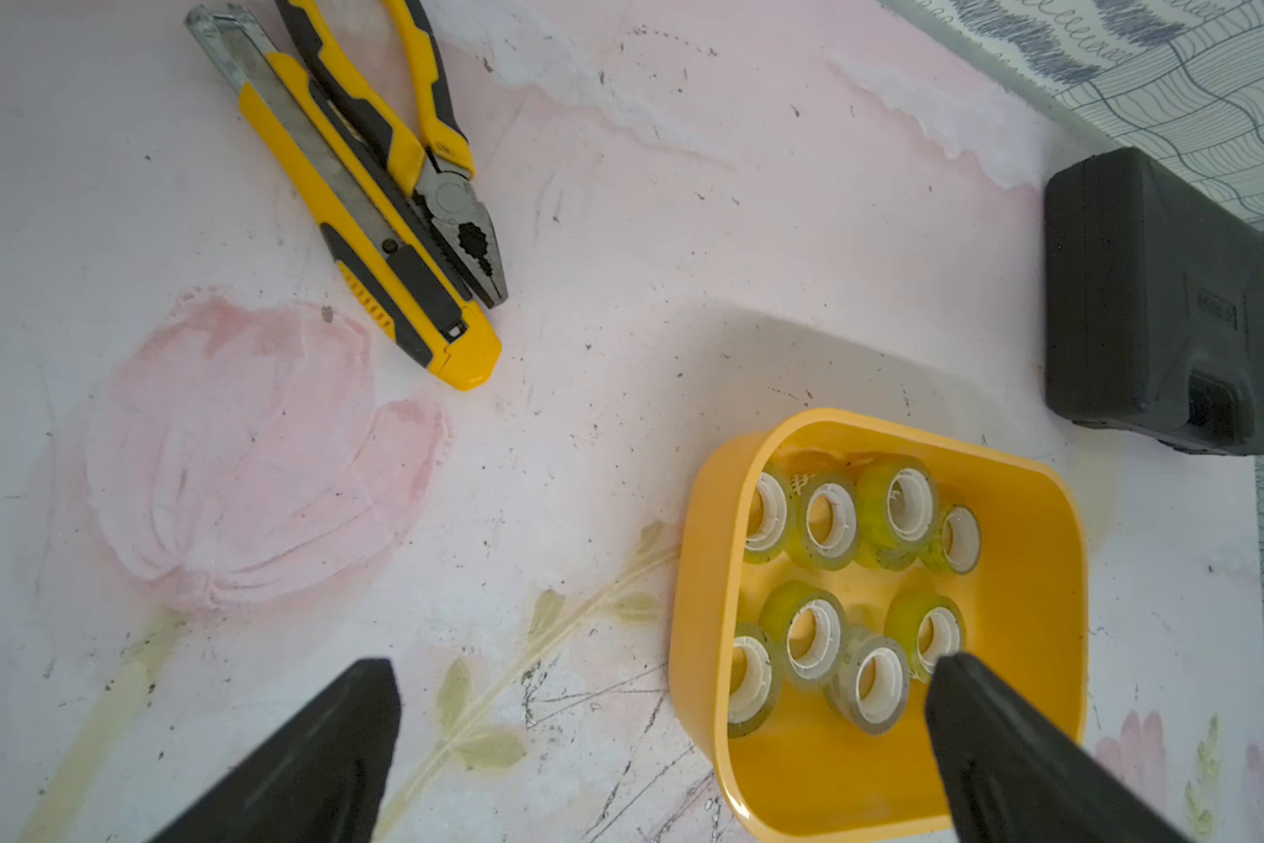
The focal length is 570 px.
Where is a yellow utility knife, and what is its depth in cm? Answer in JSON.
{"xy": [413, 294], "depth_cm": 22.0}
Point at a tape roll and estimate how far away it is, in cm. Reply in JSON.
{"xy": [800, 618], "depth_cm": 30.9}
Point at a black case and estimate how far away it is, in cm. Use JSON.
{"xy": [1159, 344], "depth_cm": 39.4}
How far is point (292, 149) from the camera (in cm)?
21.0
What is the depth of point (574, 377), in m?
0.266
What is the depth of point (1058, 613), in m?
0.333
